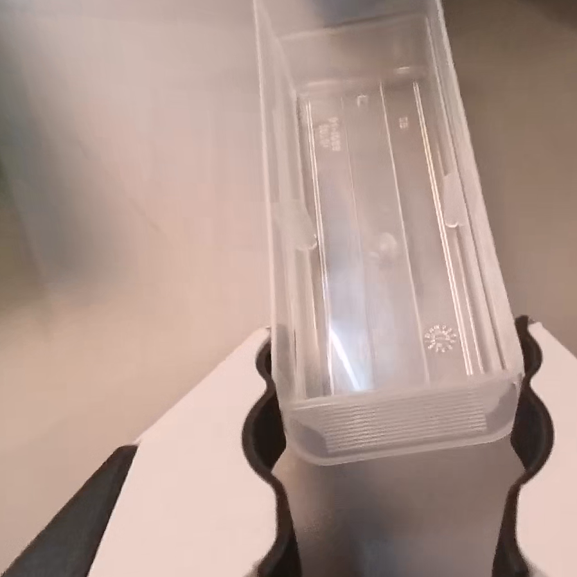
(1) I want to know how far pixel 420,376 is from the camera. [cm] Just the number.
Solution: 14.7
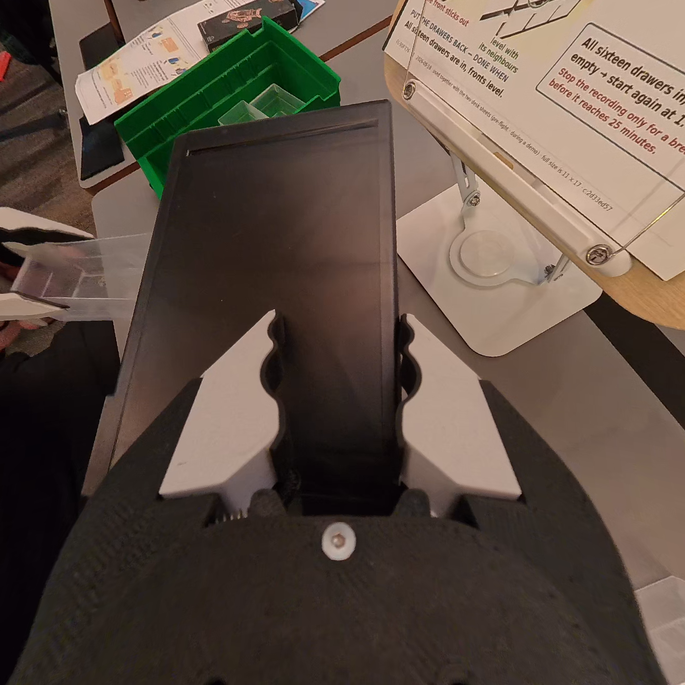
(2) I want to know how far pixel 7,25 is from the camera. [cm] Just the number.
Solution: 114.3
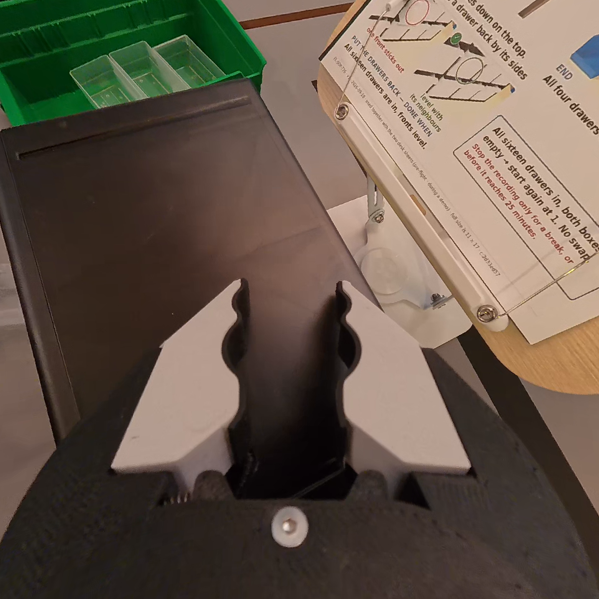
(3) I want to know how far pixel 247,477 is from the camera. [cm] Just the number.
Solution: 12.7
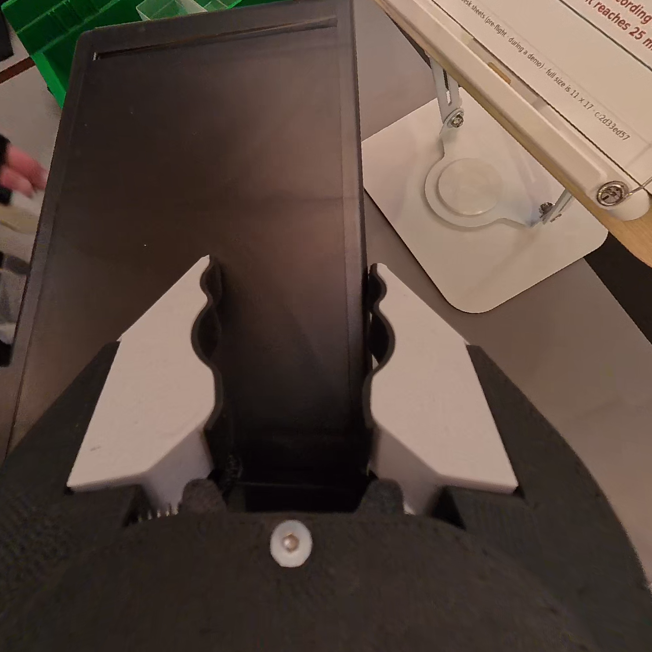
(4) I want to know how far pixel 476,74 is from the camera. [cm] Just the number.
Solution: 19.7
